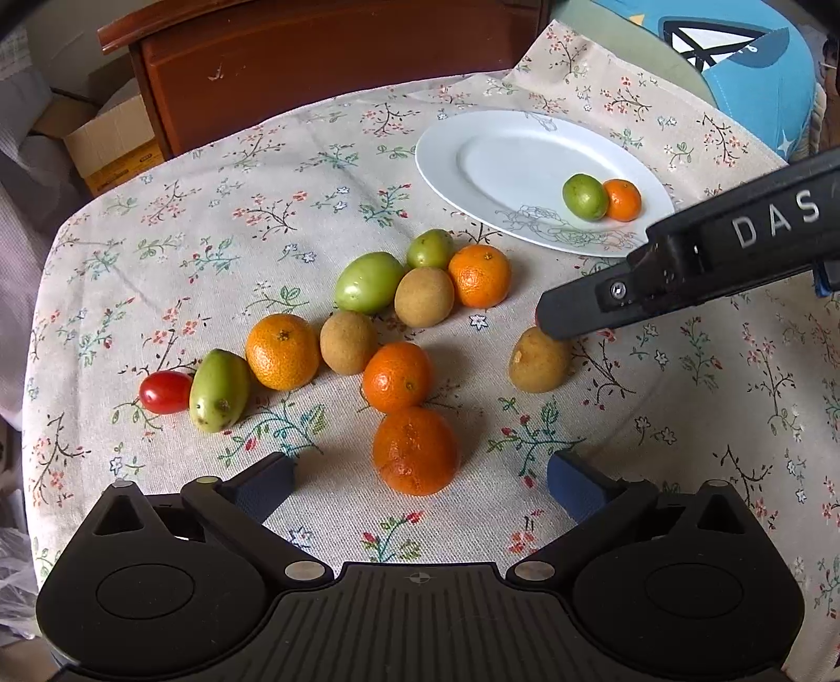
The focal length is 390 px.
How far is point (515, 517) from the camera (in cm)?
14.1
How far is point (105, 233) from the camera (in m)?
0.23
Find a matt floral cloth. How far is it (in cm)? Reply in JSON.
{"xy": [246, 228], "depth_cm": 23.0}
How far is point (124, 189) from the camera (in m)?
0.26
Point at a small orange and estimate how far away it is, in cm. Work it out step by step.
Pixel: (479, 268)
Opposite edges: (471, 245), (493, 306)
Apparent size = sqrt((493 - 471)^2 + (306 - 245)^2) = 65 px
Real size: about 3.2 cm
Distance from the camera = focal length * real size / apparent size = 390 * 3.2 / 65 = 19.2 cm
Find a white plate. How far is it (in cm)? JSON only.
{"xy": [503, 167], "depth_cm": 26.8}
